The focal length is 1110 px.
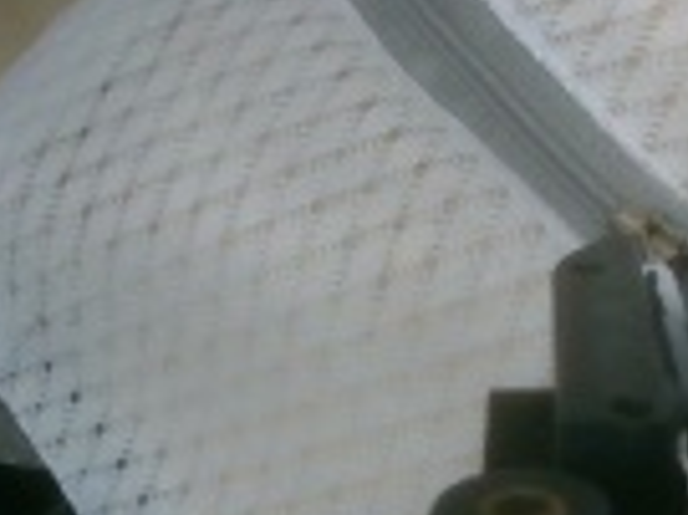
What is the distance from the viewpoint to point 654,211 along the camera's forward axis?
0.487 feet

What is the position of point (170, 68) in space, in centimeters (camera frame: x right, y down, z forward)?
(-2.6, -3.0, 18.5)

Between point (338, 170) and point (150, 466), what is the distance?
0.177 ft

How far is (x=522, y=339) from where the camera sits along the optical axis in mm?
156

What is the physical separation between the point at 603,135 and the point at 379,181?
0.114 ft

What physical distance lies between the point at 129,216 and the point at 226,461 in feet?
0.138

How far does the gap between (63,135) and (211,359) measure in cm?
4.6

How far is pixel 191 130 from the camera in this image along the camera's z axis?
182mm

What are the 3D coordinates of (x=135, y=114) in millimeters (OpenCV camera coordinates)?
(-32, -23, 186)

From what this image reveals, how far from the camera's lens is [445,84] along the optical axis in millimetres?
166

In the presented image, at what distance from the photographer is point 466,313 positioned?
0.527 ft

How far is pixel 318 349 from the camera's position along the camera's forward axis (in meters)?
0.171

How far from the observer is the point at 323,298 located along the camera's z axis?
171mm

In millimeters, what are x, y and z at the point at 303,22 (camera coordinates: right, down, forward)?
(-6, -36, 177)

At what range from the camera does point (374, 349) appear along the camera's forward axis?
0.167m

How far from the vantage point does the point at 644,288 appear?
91mm

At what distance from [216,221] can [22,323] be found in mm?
37
